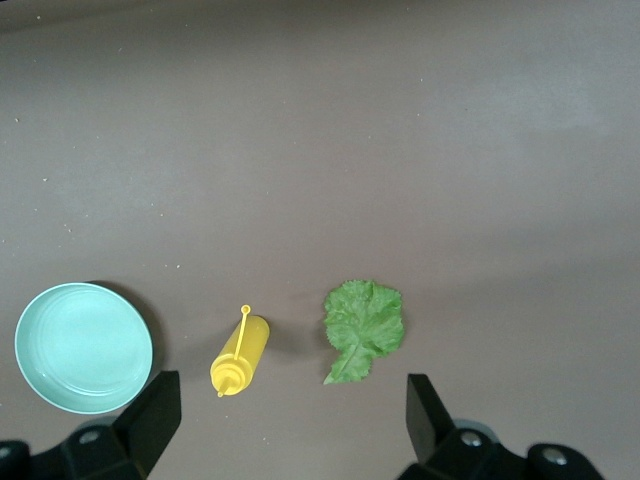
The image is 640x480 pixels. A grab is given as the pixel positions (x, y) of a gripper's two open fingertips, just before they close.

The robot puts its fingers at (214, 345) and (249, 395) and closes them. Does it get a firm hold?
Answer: Yes

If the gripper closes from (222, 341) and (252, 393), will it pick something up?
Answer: Yes

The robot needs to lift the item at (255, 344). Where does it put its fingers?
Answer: [[207, 354], [260, 381]]

